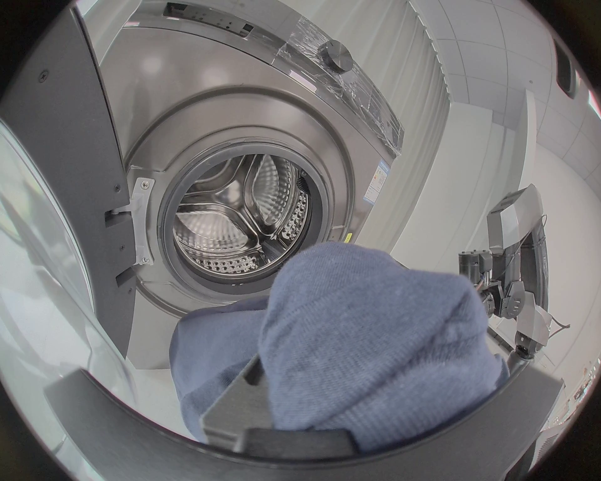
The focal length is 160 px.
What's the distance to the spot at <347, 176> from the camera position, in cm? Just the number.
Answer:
32.0
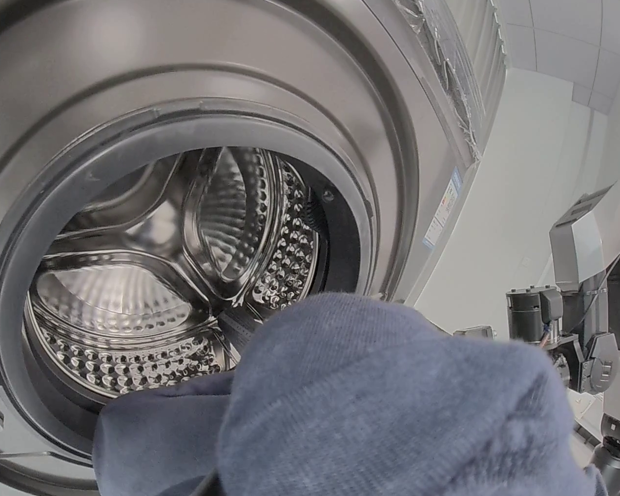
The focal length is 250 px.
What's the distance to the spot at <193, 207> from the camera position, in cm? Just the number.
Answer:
39.3
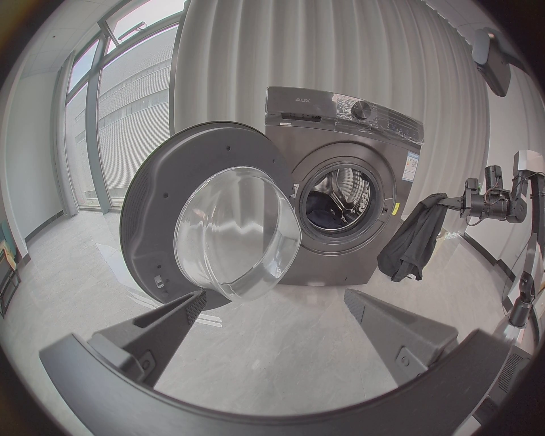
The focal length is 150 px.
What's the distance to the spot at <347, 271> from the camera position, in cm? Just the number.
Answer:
65.3
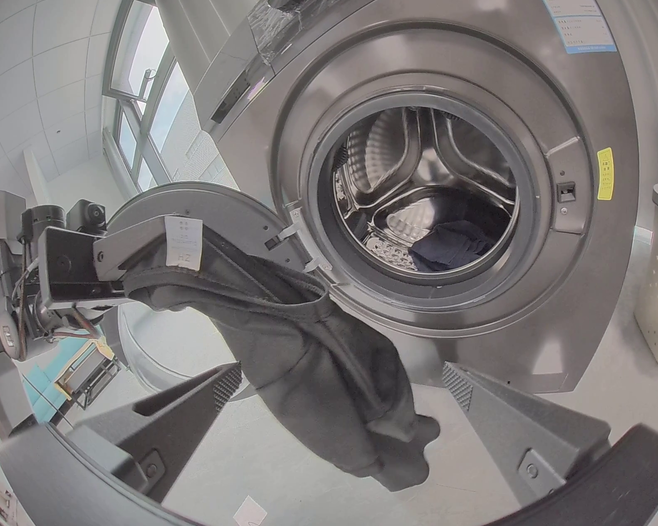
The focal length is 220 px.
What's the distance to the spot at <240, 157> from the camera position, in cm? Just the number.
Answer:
34.7
